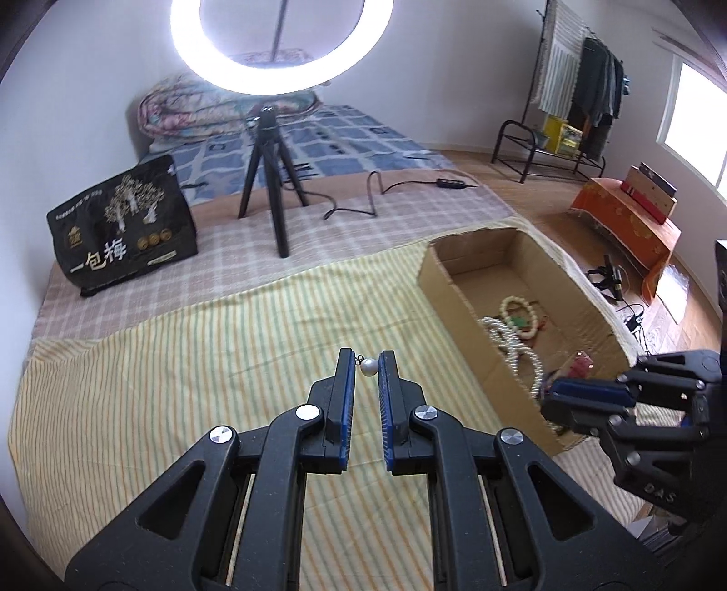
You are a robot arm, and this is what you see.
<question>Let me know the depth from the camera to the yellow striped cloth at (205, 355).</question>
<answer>Approximately 24.8 cm.</answer>
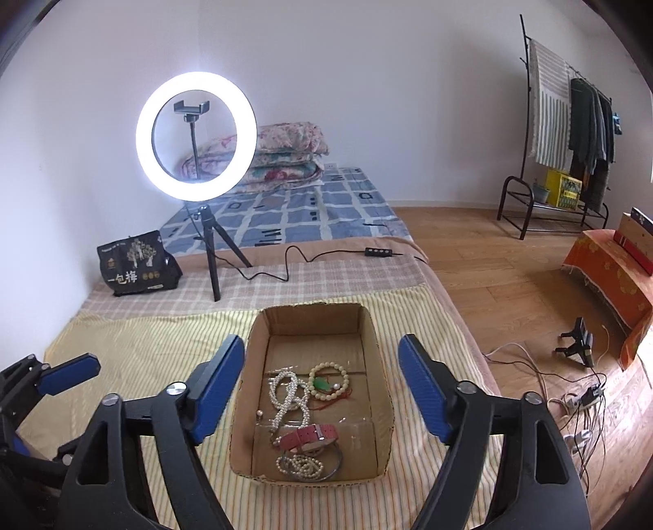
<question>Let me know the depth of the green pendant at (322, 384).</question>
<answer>Approximately 33.1 cm.</answer>
